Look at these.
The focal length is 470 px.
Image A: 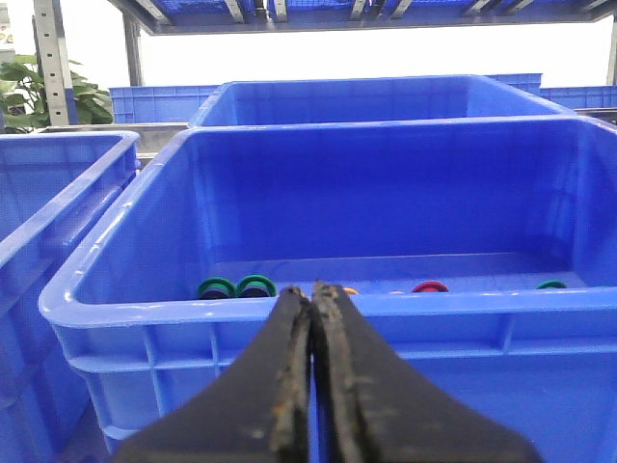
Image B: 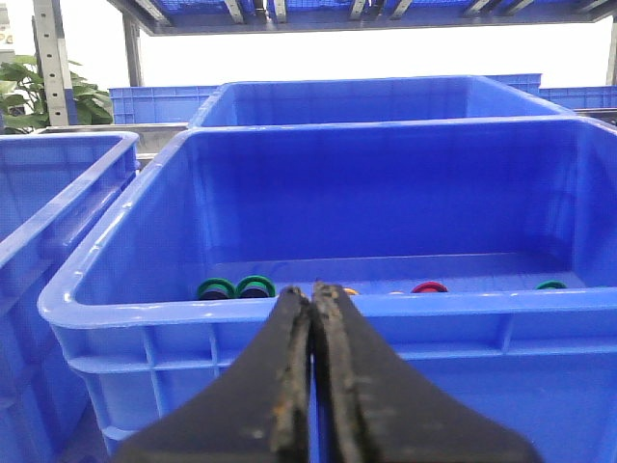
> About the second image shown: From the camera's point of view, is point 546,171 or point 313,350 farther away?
point 546,171
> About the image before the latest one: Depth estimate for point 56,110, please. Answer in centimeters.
131.0 centimeters
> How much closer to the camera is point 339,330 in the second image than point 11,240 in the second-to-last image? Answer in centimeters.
18.4 centimeters
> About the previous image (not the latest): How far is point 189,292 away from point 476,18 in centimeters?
201.6 centimeters
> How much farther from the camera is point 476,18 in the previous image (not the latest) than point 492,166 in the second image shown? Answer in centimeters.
153.5 centimeters
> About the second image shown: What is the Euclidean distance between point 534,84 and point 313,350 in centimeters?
166.5 centimeters
